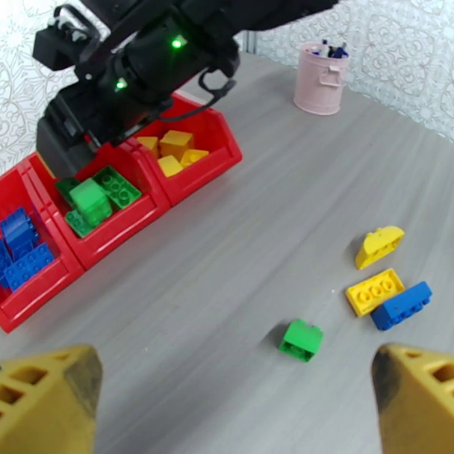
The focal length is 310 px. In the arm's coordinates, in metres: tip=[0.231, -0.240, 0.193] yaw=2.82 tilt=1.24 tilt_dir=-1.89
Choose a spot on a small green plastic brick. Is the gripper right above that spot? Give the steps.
Small green plastic brick: pixel (302, 341)
Going straight down, the gripper lands at: (232, 422)
Offset right in the picture ≈ 0.060 m
Offset up in the picture ≈ 0.066 m
Picture right, in the arm's axes = (cos(yaw), sin(yaw)) = (cos(2.82), sin(2.82)) = (-0.949, 0.316)
Picture up, in the arm's axes = (-sin(yaw), cos(yaw)) = (-0.316, -0.949)
Move = offset right × picture right + offset up × picture up = 0.060 × (-0.949, 0.316) + 0.066 × (-0.316, -0.949) = (-0.078, -0.044) m
Target = tip + move = (0.231, -0.240) + (-0.078, -0.044) = (0.153, -0.284) m
Length of the move = √((-0.078)² + (-0.044)²) = 0.090 m
Lined up (within 0.02 m)? 0.090 ≥ 0.02, so no
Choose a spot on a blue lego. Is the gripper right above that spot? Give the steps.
Blue lego: pixel (397, 309)
Going straight down, the gripper lands at: (232, 422)
Offset right in the picture ≈ 0.162 m
Offset up in the picture ≈ 0.088 m
Picture right, in the arm's axes = (cos(yaw), sin(yaw)) = (cos(2.82), sin(2.82)) = (-0.949, 0.316)
Picture up, in the arm's axes = (-sin(yaw), cos(yaw)) = (-0.316, -0.949)
Move = offset right × picture right + offset up × picture up = 0.162 × (-0.949, 0.316) + 0.088 × (-0.316, -0.949) = (-0.182, -0.032) m
Target = tip + move = (0.231, -0.240) + (-0.182, -0.032) = (0.049, -0.272) m
Length of the move = √((-0.182)² + (-0.032)²) = 0.185 m
Lined up (within 0.02 m)? 0.185 ≥ 0.02, so no
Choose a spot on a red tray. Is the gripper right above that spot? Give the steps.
Red tray: pixel (11, 193)
Going straight down, the gripper lands at: (232, 422)
Offset right in the picture ≈ -0.295 m
Offset up in the picture ≈ 0.231 m
Picture right, in the arm's axes = (cos(yaw), sin(yaw)) = (cos(2.82), sin(2.82)) = (-0.949, 0.316)
Picture up, in the arm's axes = (-sin(yaw), cos(yaw)) = (-0.316, -0.949)
Move = offset right × picture right + offset up × picture up = -0.295 × (-0.949, 0.316) + 0.231 × (-0.316, -0.949) = (0.207, -0.312) m
Target = tip + move = (0.231, -0.240) + (0.207, -0.312) = (0.438, -0.552) m
Length of the move = √(0.207² + (-0.312)²) = 0.374 m
Lined up (within 0.02 m)? 0.374 ≥ 0.02, so no
